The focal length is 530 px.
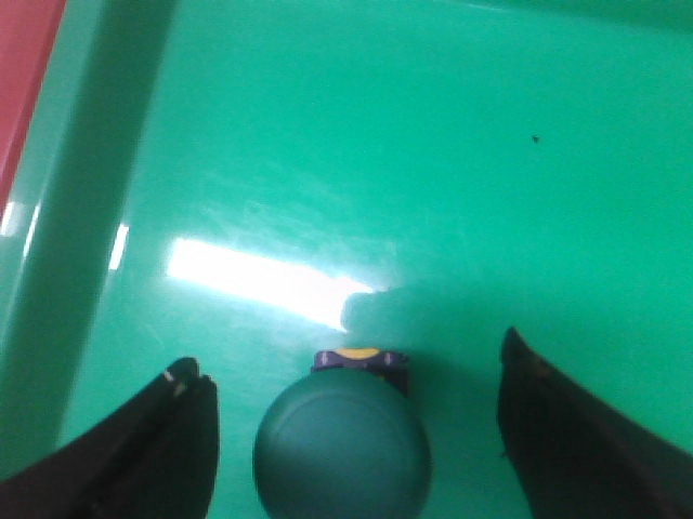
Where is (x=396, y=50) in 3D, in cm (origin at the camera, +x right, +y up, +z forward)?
(2.0, 7.5, 20.3)

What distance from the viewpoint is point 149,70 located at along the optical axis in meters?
0.207

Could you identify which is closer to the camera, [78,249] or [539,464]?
[539,464]

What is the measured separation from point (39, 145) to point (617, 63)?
0.203 metres

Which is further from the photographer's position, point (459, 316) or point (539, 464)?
point (459, 316)

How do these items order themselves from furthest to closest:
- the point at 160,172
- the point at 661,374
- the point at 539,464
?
the point at 160,172
the point at 661,374
the point at 539,464

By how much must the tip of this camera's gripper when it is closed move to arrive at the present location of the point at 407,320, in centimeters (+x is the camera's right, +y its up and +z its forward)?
(2.0, 0.6, 7.3)

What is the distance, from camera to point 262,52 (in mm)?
208

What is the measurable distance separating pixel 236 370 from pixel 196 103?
10.3 centimetres

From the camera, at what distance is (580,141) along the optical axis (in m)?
0.192

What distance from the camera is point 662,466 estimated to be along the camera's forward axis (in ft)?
0.230

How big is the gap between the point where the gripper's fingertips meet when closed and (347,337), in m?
0.074

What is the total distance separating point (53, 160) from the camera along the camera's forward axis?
178mm

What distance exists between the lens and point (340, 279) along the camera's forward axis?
0.634 feet

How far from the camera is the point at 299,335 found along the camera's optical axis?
19.2cm

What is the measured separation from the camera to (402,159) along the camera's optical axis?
197mm

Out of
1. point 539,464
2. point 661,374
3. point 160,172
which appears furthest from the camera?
point 160,172

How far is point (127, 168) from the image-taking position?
20.2 centimetres

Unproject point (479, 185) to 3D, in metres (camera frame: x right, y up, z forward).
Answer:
(0.049, 0.022, 0.193)

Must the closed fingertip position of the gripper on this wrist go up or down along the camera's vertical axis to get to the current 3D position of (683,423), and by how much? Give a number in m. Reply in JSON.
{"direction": "down", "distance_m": 0.026}

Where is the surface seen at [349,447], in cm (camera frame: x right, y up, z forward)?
(0.1, -4.2, 11.1)

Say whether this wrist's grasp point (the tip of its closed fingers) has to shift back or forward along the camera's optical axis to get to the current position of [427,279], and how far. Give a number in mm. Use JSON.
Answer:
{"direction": "forward", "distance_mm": 74}

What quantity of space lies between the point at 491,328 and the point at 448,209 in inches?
1.75

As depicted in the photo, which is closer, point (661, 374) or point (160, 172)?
point (661, 374)

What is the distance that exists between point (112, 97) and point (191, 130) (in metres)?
0.029

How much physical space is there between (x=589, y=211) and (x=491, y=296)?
46 mm

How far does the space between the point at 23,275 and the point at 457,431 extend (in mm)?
152
